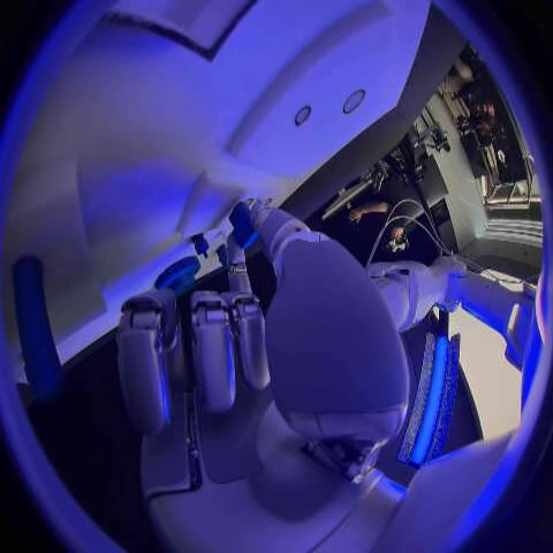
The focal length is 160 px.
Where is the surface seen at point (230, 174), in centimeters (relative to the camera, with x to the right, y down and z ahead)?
(-2.8, -5.6, 9.5)

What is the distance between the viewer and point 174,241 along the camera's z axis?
11.9 cm

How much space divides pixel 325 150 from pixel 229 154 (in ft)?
0.375

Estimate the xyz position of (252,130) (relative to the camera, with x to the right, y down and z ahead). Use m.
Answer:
(-0.010, -0.061, 0.068)

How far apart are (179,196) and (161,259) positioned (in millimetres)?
71

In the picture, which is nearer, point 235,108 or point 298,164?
point 235,108

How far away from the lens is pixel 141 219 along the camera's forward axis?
7.0 centimetres

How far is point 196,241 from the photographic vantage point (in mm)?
139

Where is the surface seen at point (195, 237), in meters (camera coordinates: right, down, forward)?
(-0.075, -0.030, 0.138)

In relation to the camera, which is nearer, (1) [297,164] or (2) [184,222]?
(2) [184,222]

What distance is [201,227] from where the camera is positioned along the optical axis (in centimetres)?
11.9

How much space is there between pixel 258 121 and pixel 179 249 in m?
0.120

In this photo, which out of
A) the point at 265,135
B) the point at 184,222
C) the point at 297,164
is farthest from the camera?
the point at 297,164

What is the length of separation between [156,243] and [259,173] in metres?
0.093

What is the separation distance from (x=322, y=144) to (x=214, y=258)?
0.209m

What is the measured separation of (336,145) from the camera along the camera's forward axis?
0.473 ft

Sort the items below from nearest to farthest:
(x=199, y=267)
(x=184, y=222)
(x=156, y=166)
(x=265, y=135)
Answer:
(x=156, y=166) < (x=265, y=135) < (x=184, y=222) < (x=199, y=267)

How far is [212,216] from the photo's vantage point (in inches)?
4.65

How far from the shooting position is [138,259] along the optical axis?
0.095 meters

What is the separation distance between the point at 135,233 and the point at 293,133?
0.114m

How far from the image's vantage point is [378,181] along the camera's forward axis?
3.334 feet

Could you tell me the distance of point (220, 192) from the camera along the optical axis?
10.3cm
